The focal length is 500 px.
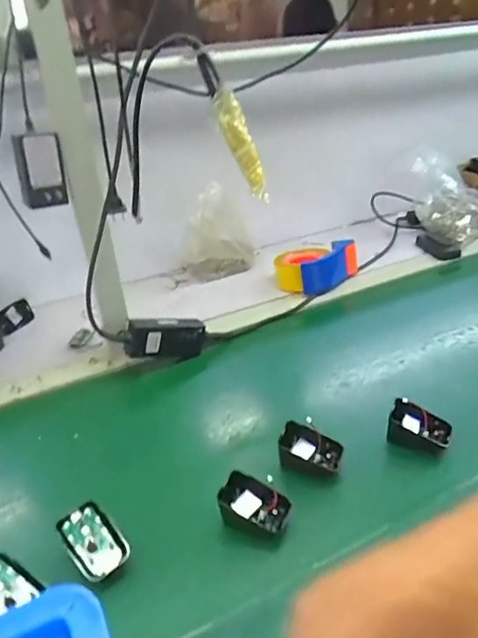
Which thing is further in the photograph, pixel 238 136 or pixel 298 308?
pixel 298 308

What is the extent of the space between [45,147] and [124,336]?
0.850 feet

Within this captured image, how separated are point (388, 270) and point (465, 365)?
15.54 inches

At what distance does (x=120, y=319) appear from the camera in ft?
2.315

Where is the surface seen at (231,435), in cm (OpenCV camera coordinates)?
(-1.0, 15.4, 65.9)

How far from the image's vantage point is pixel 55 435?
620 mm

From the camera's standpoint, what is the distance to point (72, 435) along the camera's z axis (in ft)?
2.049

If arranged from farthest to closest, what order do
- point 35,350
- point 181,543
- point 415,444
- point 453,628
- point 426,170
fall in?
point 426,170 > point 35,350 > point 181,543 > point 415,444 > point 453,628

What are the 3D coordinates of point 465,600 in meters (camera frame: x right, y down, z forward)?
(0.111, 0.138, 0.246)

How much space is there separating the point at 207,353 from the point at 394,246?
51.1 cm

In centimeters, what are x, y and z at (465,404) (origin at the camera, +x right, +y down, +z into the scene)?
(57.4, 21.7, 126.8)

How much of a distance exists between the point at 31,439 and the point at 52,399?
2.15 inches

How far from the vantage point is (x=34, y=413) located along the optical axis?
2.063 ft

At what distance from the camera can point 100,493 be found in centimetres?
61.5

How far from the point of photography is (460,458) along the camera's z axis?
133.7 centimetres

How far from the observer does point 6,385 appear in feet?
2.397

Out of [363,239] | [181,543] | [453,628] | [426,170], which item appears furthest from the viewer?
[363,239]

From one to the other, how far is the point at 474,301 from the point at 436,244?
0.142m

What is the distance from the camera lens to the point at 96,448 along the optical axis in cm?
62.8

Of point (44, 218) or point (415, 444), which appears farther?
point (44, 218)

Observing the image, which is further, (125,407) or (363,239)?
(363,239)

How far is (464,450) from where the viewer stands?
132.9cm

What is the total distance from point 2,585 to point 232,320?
512mm
